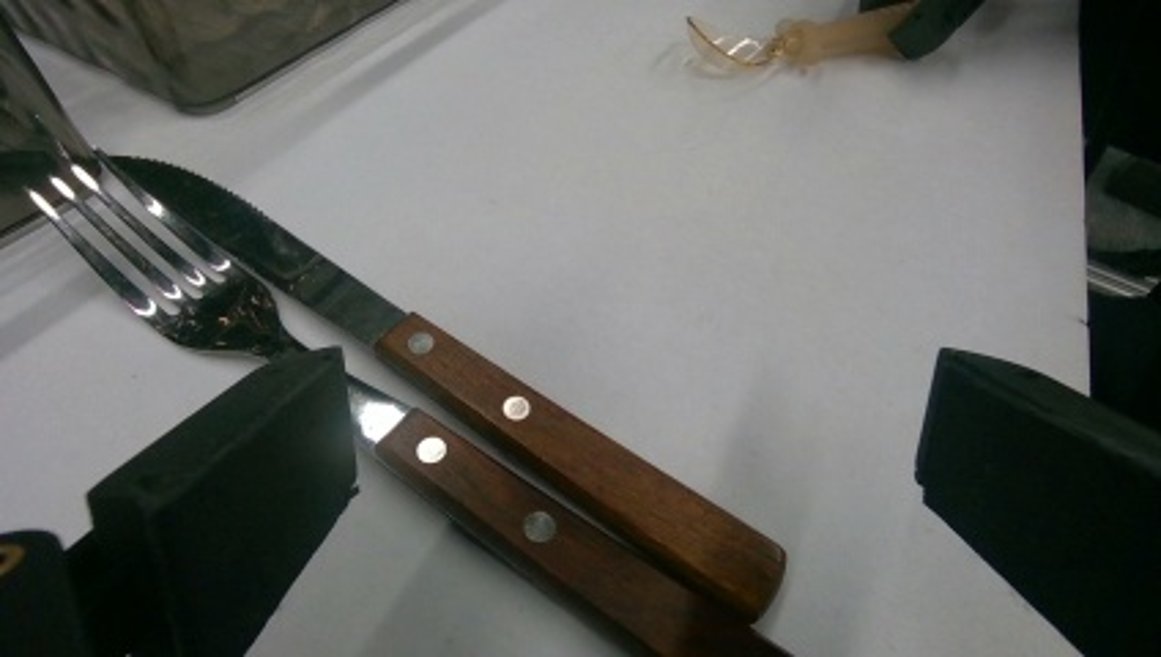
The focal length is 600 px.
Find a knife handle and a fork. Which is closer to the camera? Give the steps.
Knife handle: at (716, 554), depth: about 11.1 cm
Fork: at (212, 307), depth: about 14.2 cm
Depths: 11.1 < 14.2
Closer: knife handle
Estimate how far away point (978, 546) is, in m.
0.075
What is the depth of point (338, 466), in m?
0.083
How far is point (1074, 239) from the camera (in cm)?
19.4
